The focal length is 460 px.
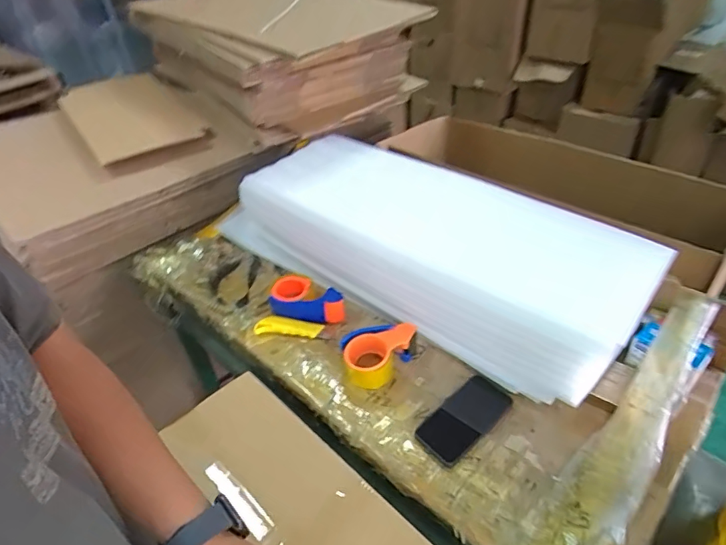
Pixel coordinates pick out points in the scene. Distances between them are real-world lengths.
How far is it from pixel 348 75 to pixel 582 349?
0.900m

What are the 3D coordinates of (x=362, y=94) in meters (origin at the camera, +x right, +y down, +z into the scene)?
(-0.003, -0.461, 1.200)

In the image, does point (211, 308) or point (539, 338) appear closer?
point (539, 338)

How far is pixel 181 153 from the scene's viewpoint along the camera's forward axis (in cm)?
120.4

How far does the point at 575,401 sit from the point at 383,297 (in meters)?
0.353

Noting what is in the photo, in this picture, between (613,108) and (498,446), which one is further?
(613,108)

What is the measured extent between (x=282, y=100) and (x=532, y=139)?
2.100 feet

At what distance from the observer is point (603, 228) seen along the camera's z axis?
785 mm

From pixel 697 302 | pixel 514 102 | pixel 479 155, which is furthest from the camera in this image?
pixel 514 102

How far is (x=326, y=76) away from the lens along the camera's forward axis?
1194 millimetres

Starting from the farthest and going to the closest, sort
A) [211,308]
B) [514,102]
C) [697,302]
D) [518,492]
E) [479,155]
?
[514,102], [479,155], [211,308], [697,302], [518,492]

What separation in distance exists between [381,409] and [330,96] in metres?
0.825

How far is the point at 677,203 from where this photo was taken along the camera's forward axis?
3.332ft

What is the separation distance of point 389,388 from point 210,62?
862 millimetres

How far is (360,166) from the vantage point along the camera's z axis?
1.031 meters

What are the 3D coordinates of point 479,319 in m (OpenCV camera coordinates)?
(0.181, 0.073, 0.721)

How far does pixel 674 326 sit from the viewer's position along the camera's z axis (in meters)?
0.735

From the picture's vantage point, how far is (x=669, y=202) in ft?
3.368

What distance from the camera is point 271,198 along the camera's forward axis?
95.4 cm

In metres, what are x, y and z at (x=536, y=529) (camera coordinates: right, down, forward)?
(0.227, 0.337, 0.610)

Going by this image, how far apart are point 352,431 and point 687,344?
1.744 feet

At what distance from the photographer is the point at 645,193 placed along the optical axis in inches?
41.51

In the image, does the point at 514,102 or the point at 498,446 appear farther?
the point at 514,102
